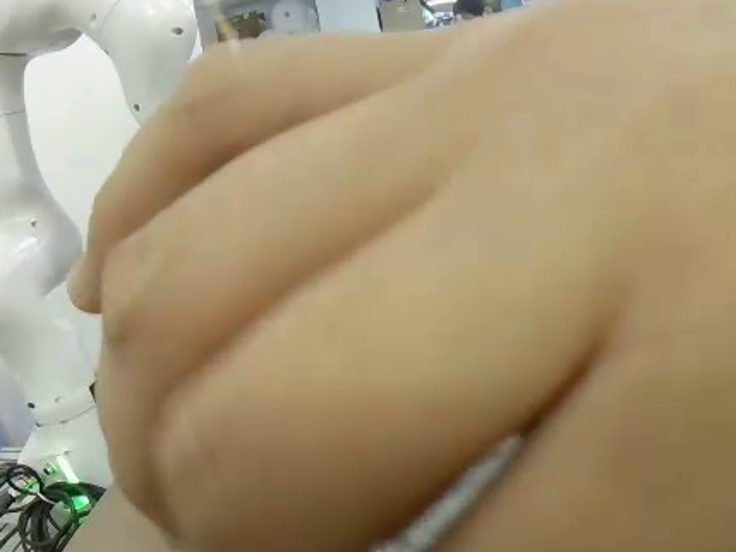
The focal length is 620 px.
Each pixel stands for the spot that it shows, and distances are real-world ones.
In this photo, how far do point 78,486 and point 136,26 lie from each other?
22.33 inches

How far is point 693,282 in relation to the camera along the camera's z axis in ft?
0.197

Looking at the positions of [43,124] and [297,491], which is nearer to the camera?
[297,491]

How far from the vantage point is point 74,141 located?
1703 millimetres

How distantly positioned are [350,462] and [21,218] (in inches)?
30.83

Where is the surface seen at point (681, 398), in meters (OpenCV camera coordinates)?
(0.033, 0.013, 0.058)

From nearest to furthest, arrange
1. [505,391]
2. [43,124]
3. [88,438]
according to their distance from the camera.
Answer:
[505,391]
[88,438]
[43,124]

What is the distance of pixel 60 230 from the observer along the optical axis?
74.4 cm

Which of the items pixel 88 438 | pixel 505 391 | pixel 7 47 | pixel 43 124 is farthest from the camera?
pixel 43 124

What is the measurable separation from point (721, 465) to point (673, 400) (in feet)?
0.038

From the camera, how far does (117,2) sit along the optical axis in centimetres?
58.0

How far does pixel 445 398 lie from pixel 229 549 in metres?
0.027

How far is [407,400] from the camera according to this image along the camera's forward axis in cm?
5.5

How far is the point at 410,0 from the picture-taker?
207.32 inches

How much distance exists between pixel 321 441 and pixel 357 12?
5734 mm

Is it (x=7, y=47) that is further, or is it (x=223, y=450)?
(x=7, y=47)

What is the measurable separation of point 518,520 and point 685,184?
40 millimetres

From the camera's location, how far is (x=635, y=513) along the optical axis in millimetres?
59

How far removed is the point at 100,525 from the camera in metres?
0.530

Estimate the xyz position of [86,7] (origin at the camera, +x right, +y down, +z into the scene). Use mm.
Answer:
(-311, -289, 581)

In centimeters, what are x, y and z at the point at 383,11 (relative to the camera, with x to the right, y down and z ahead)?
(10.7, -239.9, 524.3)

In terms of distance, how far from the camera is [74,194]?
175.8 centimetres

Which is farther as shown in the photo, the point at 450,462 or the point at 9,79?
the point at 9,79
